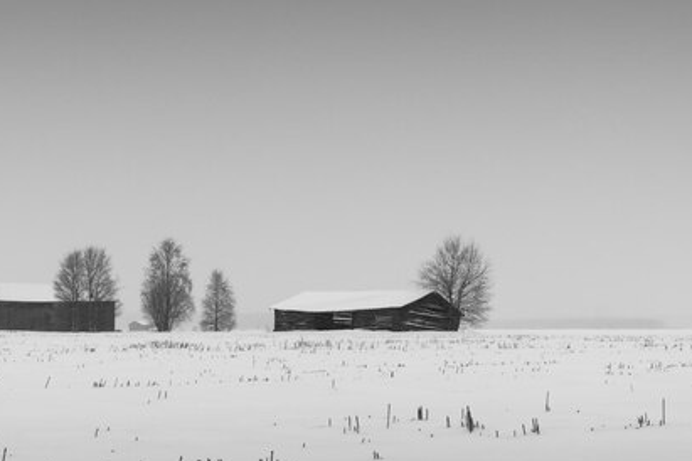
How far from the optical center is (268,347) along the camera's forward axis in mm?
39372

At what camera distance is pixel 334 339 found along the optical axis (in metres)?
54.3

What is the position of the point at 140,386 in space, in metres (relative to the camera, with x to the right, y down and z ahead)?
(-4.42, 3.36, 18.25)

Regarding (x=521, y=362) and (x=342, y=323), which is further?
(x=342, y=323)

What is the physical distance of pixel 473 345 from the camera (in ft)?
137

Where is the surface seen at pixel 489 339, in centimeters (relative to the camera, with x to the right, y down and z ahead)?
(938, 713, 5505)

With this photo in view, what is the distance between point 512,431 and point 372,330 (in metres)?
61.0

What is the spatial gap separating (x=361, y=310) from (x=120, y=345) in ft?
113

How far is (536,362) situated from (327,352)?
9715mm

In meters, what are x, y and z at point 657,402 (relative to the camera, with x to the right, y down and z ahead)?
(5.51, 3.06, 14.90)

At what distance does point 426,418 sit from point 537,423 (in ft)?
5.36

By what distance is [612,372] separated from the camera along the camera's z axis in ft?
72.6

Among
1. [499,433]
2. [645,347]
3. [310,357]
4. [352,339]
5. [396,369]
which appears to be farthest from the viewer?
[352,339]

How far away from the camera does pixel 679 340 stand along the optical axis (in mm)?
49458

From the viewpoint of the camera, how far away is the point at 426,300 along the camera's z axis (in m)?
76.7

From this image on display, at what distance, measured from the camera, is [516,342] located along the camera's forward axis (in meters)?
46.6

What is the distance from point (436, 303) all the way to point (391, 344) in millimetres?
35454

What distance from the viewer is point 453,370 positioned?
2312cm

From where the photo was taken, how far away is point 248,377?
20.3m

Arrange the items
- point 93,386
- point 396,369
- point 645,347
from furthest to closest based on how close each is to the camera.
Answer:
point 645,347 → point 396,369 → point 93,386

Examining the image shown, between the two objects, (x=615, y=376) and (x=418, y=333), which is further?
(x=418, y=333)

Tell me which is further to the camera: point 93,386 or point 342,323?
point 342,323

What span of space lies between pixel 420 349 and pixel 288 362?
1152 cm
